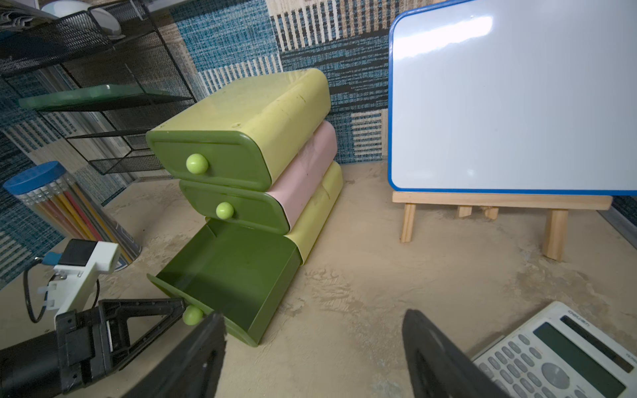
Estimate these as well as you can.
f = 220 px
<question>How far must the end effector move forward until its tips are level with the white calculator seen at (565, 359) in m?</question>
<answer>0.067 meters</answer>
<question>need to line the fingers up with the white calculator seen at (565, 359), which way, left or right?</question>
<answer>right</answer>
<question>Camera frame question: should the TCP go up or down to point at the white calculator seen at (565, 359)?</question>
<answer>down</answer>
